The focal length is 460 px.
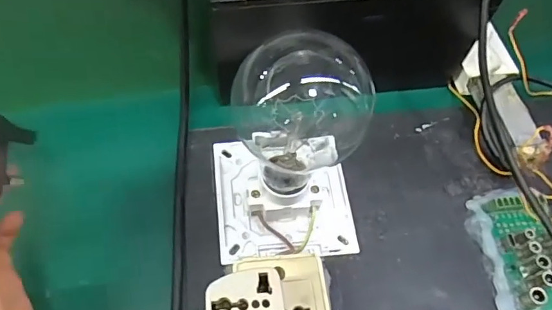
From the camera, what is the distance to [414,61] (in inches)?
14.49

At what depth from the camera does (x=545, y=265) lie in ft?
0.916

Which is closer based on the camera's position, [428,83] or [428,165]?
[428,165]

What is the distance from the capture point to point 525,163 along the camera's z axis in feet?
1.044

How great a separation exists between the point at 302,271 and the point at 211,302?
6.1 cm

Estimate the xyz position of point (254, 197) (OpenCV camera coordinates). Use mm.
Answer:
(-14, 27, 288)

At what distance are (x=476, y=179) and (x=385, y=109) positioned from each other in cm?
7.9

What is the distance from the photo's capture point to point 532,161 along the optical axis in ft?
1.055

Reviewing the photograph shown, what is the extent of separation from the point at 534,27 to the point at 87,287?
0.935m

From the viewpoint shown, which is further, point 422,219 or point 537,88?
point 537,88

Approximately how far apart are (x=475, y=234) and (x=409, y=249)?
0.148ft

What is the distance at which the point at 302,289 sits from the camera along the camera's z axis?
0.256m

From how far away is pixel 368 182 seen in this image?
0.322 metres

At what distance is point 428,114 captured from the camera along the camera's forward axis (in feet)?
1.162

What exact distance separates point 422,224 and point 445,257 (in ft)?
0.081

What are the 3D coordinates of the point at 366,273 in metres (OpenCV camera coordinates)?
(0.057, 0.074, 0.292)

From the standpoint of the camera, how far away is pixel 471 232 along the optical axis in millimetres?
308

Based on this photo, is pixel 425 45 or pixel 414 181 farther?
pixel 425 45

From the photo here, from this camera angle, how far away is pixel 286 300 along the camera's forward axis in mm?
253

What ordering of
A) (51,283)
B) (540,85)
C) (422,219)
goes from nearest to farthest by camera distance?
(51,283)
(422,219)
(540,85)

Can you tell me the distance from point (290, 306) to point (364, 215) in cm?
8.9

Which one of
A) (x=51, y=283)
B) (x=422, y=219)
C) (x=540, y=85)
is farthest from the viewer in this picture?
(x=540, y=85)

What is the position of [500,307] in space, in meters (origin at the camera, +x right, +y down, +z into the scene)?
(0.134, 0.091, 0.285)
